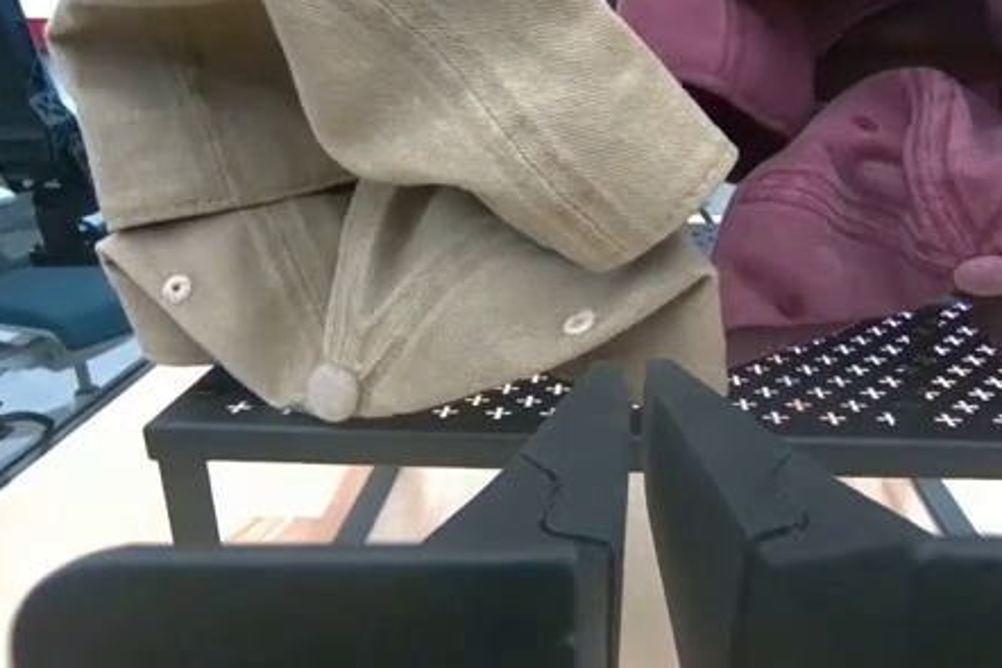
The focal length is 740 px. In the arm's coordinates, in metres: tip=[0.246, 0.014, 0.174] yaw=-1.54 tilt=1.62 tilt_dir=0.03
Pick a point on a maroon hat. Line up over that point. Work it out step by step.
Maroon hat: at (982, 150)
Going straight down, the gripper lands: below the picture
Offset right in the picture ≈ 0.108 m
Offset up in the picture ≈ 0.114 m
Picture right, in the arm's axes = (cos(yaw), sin(yaw)) = (cos(-1.54), sin(-1.54)) = (0.031, -1.000)
Picture up, in the arm's axes = (-sin(yaw), cos(yaw)) = (1.000, 0.031)
Move = offset right × picture right + offset up × picture up = 0.108 × (0.031, -1.000) + 0.114 × (1.000, 0.031) = (0.117, -0.104) m
Target = tip + move = (0.246, 0.014) + (0.117, -0.104) = (0.363, -0.090) m
Length of the move = √(0.117² + (-0.104)²) = 0.157 m
Lined up already (within 0.02 m)? 0.157 ≥ 0.02, so no
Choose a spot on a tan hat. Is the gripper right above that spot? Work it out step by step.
Tan hat: at (372, 150)
Going straight down, the gripper lands: below the picture
Offset right in the picture ≈ -0.063 m
Offset up in the picture ≈ 0.092 m
Picture right, in the arm's axes = (cos(yaw), sin(yaw)) = (cos(-1.54), sin(-1.54)) = (0.031, -1.000)
Picture up, in the arm's axes = (-sin(yaw), cos(yaw)) = (1.000, 0.031)
Move = offset right × picture right + offset up × picture up = -0.063 × (0.031, -1.000) + 0.092 × (1.000, 0.031) = (0.090, 0.066) m
Target = tip + move = (0.246, 0.014) + (0.090, 0.066) = (0.336, 0.080) m
Length of the move = √(0.090² + 0.066²) = 0.112 m
Lined up (within 0.02 m)? 0.112 ≥ 0.02, so no
